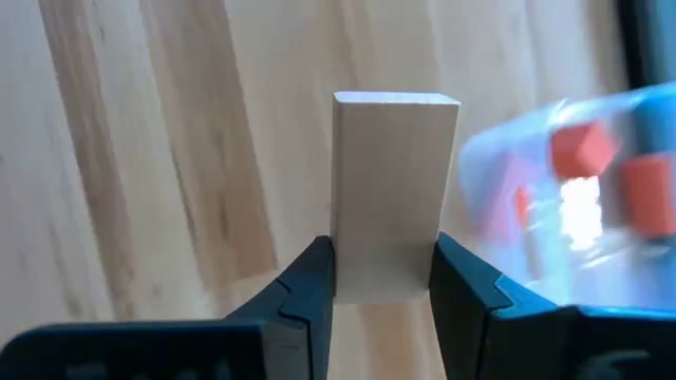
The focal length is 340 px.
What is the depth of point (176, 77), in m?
0.19
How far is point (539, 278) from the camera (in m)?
0.27
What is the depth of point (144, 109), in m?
0.19
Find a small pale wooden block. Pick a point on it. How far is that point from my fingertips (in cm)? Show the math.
Where the fingertips would meet: pixel (376, 249), depth ≈ 10.9 cm
Small pale wooden block: pixel (393, 126), depth ≈ 9.8 cm
Ahead = object depth − fingertip depth = 9.8 − 10.9 = -1.1 cm
Right of the fingertips ≈ 0.4 cm
Down from the fingertips ≈ -3.7 cm
Straight-line distance = √(ahead² + right² + down²) = √((-1.1)² + 0.4² + (-3.7)²) = 3.9 cm
